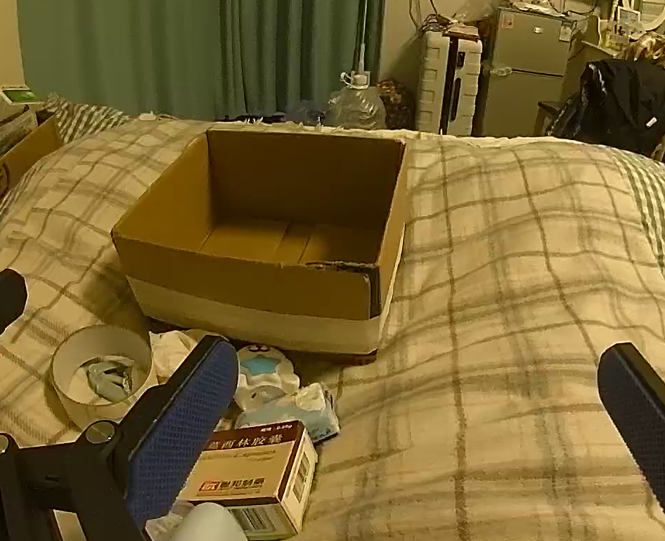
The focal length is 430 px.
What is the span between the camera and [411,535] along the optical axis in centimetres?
16.0

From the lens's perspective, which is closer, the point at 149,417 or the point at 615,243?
the point at 149,417

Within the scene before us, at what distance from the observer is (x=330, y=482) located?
0.22 metres

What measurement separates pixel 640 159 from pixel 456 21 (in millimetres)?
1701

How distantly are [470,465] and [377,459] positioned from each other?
55 mm

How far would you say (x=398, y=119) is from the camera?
2.10 m

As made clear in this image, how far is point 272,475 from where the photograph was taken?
0.657ft

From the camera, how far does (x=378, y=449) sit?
0.760ft

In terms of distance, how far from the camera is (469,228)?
1.407 feet

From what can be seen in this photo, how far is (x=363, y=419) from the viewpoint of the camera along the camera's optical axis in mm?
264

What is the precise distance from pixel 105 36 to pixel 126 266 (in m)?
1.28

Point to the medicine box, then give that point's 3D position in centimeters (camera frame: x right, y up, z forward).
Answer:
(255, 476), at (-4.3, -10.4, 20.1)

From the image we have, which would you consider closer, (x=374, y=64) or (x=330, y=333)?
(x=330, y=333)

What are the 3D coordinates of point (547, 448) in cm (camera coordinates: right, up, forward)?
(9.9, -9.0, 18.0)

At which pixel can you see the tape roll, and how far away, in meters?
(100, 373), 0.298 meters

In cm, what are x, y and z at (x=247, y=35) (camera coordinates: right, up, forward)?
(-54.2, 131.1, 220.6)

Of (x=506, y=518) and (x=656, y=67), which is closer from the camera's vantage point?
(x=506, y=518)

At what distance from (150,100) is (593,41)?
2225mm

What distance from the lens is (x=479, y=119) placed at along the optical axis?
6.498 ft
